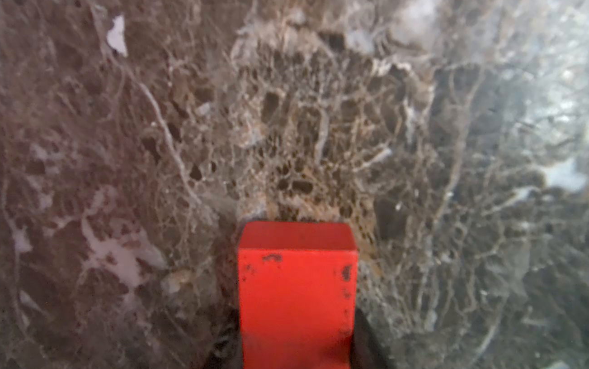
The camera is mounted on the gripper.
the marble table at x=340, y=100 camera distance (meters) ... 0.077
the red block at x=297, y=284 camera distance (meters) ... 0.080
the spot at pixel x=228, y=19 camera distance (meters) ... 0.073
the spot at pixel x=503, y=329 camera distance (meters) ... 0.095
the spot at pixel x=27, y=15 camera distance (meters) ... 0.079
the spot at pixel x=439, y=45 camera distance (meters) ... 0.070
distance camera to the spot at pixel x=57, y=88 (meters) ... 0.085
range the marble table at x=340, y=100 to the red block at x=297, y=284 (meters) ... 0.045
